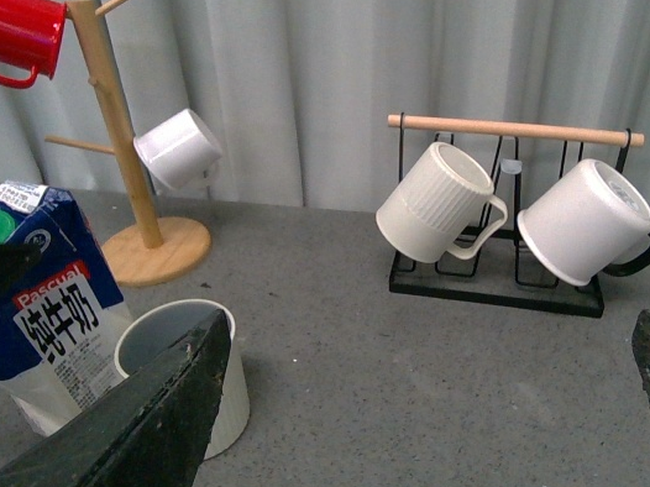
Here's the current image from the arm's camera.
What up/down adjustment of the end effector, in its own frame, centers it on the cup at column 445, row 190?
down 138 mm
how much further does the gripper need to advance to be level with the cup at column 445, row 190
approximately 323 mm
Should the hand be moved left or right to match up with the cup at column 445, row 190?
right
